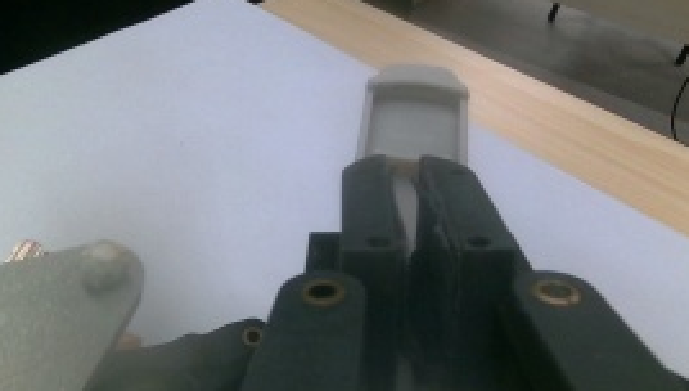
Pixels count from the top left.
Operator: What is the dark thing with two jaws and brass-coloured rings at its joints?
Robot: A robot gripper
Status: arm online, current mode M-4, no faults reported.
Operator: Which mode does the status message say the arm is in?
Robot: The arm is in mode M-4.
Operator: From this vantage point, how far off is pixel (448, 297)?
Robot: 8.0 cm
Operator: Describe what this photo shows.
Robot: A dark two-fingered gripper reaches over a white sheet on a light wooden surface. A pale grey piece with a raised rim is at the tips of its fingers. Part of a grey floor can be seen in the background.
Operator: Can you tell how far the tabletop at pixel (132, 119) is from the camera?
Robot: 33.8 cm
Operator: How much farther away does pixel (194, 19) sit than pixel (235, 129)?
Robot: 9.9 cm
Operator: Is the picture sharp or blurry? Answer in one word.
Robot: Blurry
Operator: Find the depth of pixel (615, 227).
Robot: 27.0 cm
